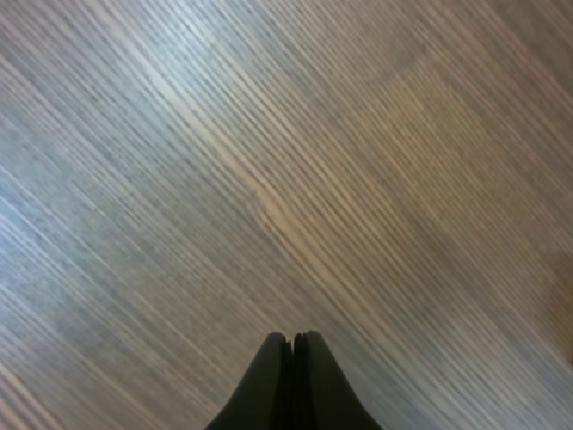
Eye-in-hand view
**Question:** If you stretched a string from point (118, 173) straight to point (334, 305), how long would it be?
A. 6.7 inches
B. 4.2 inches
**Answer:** B

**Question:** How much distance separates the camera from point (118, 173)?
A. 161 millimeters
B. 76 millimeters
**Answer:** A

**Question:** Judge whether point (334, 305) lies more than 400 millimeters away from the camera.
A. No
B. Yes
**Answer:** A

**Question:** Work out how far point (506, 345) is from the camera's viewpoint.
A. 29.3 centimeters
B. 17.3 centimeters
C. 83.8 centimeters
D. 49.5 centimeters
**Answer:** B

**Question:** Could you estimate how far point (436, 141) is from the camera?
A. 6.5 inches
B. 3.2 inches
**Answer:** A

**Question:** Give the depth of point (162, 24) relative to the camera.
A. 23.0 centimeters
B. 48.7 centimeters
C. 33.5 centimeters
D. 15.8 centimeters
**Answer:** D

